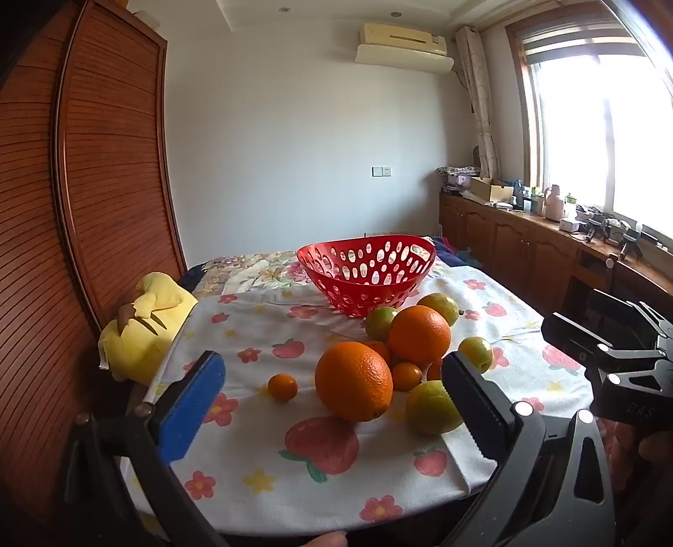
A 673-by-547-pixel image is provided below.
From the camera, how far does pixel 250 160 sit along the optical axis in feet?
6.22

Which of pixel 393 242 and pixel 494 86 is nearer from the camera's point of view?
pixel 393 242

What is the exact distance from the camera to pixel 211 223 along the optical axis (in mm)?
2067

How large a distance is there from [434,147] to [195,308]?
2336mm

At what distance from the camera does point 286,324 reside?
42.8 cm

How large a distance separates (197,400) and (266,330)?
34.7 centimetres

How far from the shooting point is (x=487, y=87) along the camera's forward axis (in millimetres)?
1443

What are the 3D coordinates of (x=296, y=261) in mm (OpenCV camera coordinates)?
(-208, -94, 1403)

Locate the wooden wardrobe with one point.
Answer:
[84, 189]

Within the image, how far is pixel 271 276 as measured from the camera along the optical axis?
1.25m

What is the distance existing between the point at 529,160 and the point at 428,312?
6.499ft

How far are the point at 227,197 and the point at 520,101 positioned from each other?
8.393ft

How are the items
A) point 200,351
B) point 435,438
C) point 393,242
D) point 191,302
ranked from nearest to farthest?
point 435,438
point 200,351
point 393,242
point 191,302

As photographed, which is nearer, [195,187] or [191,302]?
[191,302]

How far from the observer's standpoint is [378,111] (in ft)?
6.06

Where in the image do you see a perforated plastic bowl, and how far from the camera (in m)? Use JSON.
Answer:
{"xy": [366, 274], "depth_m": 0.551}

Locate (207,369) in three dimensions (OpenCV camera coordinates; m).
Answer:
(-0.052, 0.037, 0.092)

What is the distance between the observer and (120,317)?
0.47 metres

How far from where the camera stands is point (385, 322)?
356mm
